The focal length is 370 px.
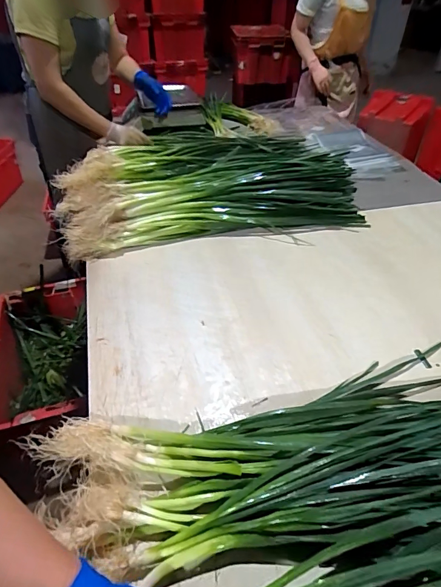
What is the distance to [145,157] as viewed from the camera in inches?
43.76

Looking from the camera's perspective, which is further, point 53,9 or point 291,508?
point 53,9

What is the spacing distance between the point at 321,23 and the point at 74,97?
4.949ft

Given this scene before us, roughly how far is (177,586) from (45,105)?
1426mm

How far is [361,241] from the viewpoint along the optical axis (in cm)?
91.3

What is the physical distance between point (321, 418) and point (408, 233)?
629 mm

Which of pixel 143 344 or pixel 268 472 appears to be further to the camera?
pixel 143 344

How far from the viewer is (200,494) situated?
46.3 centimetres

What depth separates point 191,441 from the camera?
1.659 ft

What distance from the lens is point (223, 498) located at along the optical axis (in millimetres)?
459

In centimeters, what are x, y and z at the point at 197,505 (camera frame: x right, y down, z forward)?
(-2.8, 25.8, 45.6)

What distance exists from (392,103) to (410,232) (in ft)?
6.413

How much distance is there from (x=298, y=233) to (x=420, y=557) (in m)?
0.680

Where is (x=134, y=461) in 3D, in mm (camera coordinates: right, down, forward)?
(-110, 216, 481)

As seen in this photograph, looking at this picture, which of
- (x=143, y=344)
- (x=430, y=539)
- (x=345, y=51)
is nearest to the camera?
(x=430, y=539)

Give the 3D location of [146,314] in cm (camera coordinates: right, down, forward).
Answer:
(-14.1, 4.1, 71.7)

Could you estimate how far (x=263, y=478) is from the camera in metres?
0.467

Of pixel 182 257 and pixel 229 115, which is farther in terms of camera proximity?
pixel 229 115

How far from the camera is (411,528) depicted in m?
0.432

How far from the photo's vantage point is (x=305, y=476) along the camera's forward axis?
1.532ft

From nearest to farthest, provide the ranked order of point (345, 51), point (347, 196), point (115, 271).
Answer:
point (115, 271), point (347, 196), point (345, 51)

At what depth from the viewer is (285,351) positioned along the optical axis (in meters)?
0.659

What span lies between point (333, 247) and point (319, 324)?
0.875 feet
